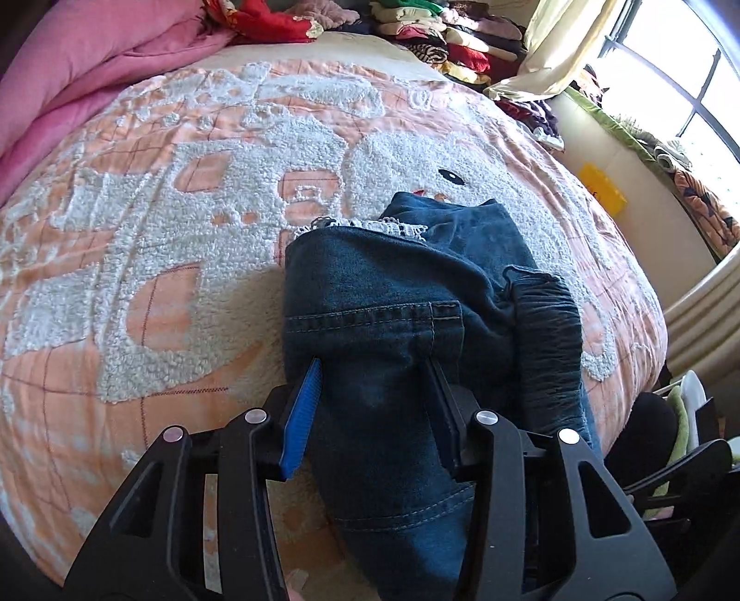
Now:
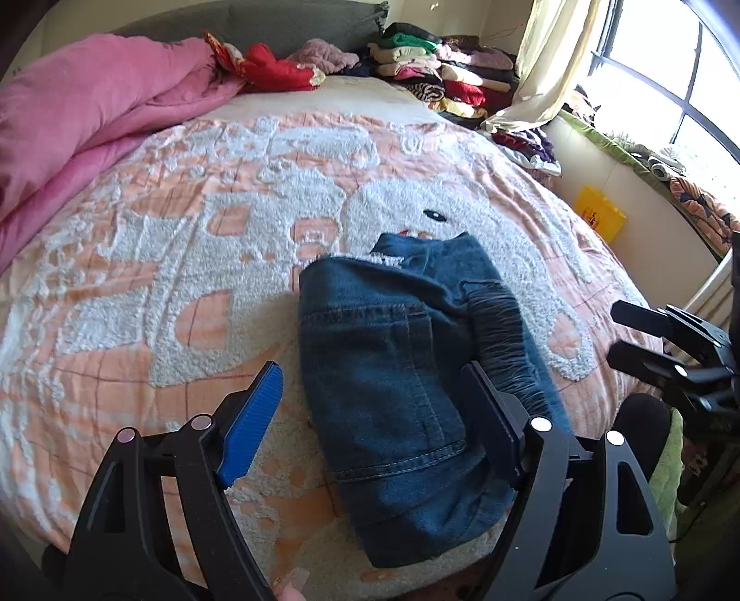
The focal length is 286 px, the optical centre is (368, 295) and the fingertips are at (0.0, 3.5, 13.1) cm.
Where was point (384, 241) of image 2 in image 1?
[399, 202]
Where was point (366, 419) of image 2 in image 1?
[378, 451]
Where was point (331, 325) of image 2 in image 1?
[329, 334]
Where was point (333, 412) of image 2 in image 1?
[337, 440]
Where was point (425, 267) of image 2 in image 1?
[452, 239]
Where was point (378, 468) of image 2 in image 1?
[393, 519]
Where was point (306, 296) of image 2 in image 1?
[298, 281]
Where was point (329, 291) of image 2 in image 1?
[330, 280]
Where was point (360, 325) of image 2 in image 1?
[369, 337]
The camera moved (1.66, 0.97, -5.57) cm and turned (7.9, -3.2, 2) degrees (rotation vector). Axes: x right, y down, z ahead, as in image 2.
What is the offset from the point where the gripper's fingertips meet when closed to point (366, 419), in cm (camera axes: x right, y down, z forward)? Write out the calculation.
Match in image 1: (378, 451)
Lens distortion: too large to triangulate
Depth ≈ 13.7 cm
Right of the camera ≈ -0.1 cm
Down from the camera ≈ 6.4 cm
From the fingertips = (right, down, depth) − fingertips = (-0.1, 6.4, 13.7) − (0.0, 3.5, 13.1) = (-0.1, 2.9, 0.6) cm
If I closed now, would that point be between the fingertips? no
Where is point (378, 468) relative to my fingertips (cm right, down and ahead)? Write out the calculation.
Match in image 1: (393, 519)
Lens distortion: too large to triangulate
Depth ≈ 12.2 cm
Right of the camera ≈ 0.5 cm
Down from the camera ≈ 8.5 cm
From the fingertips = (right, down, depth) − fingertips = (0.5, 8.5, 12.2) − (0.0, 3.5, 13.1) = (0.5, 5.0, -0.9) cm
If I closed now, would that point be between the fingertips? no
